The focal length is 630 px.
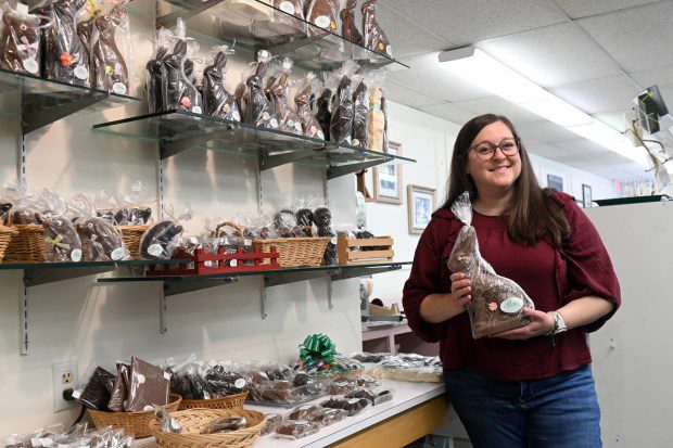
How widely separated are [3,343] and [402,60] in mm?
3327

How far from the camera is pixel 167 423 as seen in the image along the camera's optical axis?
1444 millimetres

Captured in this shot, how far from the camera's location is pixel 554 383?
1.84m

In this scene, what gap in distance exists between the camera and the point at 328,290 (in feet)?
8.86

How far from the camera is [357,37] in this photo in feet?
8.07

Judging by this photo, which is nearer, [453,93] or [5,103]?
[5,103]

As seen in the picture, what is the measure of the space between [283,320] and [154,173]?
80 cm

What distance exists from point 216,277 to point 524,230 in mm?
937

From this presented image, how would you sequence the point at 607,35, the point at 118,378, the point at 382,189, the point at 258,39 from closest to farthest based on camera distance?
the point at 118,378 → the point at 258,39 → the point at 607,35 → the point at 382,189

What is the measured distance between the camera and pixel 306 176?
264cm

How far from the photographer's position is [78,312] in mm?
1767

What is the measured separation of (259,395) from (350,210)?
114 cm

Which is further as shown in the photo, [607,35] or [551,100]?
[551,100]

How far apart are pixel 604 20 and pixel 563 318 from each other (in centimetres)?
262

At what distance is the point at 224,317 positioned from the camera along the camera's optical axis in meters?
2.21

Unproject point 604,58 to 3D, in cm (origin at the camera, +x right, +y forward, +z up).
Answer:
(190, 446, 118)

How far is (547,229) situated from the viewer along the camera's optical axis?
6.29 ft

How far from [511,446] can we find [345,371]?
2.12ft

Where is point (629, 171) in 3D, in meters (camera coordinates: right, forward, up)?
(4.67, 10.04, 0.83)

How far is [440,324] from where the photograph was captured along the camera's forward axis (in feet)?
6.74

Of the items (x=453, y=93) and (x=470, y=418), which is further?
(x=453, y=93)

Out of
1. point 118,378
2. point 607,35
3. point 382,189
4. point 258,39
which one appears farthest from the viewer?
point 382,189

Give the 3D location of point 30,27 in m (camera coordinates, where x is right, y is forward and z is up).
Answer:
(-0.71, 1.46, 0.46)
